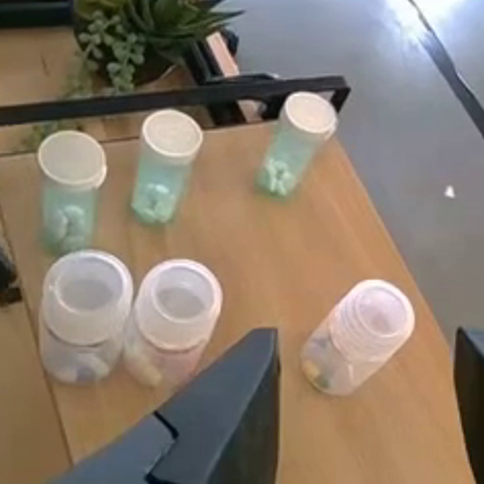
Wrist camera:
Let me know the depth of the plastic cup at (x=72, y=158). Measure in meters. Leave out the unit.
0.267
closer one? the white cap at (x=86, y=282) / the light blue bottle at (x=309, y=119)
white cap
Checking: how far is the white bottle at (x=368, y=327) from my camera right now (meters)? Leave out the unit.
0.278
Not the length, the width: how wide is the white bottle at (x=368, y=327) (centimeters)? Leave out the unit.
3.2
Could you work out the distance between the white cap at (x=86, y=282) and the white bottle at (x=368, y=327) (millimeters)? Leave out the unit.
114
